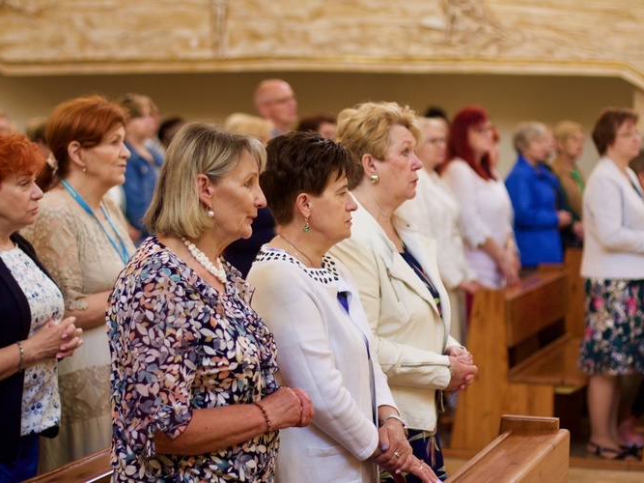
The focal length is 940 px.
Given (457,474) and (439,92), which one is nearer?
(457,474)

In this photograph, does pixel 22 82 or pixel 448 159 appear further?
pixel 22 82

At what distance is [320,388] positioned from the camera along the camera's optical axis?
208 cm

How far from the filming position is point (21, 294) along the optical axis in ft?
8.33

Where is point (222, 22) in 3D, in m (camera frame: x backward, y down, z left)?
(-7.40, -1.72, 0.78)

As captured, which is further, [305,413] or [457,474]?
[457,474]

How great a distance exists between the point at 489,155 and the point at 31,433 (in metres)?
3.61

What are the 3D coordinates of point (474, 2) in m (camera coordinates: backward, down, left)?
(-7.24, -1.84, -1.17)

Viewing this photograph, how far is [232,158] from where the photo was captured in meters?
1.95

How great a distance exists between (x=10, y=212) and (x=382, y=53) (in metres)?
5.12

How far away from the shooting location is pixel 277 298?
211 cm

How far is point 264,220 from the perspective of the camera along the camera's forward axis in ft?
11.8

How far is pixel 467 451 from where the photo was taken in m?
4.61

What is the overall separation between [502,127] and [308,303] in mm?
6938

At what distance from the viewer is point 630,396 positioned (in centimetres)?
533

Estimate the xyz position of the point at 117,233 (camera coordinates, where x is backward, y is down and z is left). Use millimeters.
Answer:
(-3060, -27, 664)

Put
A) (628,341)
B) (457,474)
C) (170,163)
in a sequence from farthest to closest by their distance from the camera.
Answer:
(628,341) > (457,474) > (170,163)

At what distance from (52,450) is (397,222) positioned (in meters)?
1.27

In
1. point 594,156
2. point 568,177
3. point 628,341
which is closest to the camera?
point 628,341

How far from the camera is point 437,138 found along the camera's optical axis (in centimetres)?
504

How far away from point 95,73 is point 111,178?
6.24 meters

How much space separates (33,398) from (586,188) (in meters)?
2.89

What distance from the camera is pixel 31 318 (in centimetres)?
257
